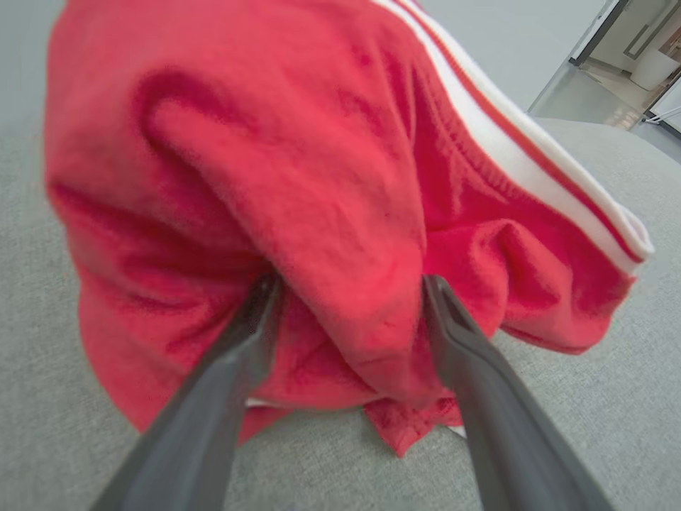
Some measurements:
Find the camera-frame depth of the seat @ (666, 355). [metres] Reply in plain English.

In camera coordinates, the seat @ (666, 355) has a depth of 0.229 m.

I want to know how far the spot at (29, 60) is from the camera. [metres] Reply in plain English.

The image puts the spot at (29, 60) at a depth of 0.404 m.

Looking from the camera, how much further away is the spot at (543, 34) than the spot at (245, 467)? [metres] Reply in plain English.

Taking the spot at (245, 467) as the reference, the spot at (543, 34) is farther away by 0.636 m.

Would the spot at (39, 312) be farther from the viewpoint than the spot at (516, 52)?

No

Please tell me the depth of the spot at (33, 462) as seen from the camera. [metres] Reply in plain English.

The spot at (33, 462) appears at a camera distance of 0.119 m.

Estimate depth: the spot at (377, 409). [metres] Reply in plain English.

The spot at (377, 409) appears at a camera distance of 0.138 m.

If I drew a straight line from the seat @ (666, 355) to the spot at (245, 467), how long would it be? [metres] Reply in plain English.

The segment joining the seat @ (666, 355) and the spot at (245, 467) has a length of 0.275 m.

